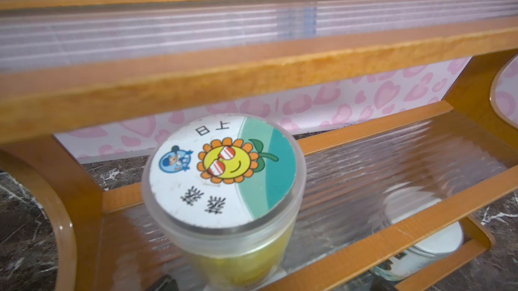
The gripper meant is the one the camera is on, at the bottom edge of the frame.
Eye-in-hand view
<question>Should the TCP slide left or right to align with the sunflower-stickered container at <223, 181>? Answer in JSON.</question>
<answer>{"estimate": "left"}</answer>
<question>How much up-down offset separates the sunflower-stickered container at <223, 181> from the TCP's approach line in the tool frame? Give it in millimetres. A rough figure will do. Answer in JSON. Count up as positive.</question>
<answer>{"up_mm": 42}</answer>
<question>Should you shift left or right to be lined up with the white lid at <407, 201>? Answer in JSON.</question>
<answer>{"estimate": "right"}</answer>
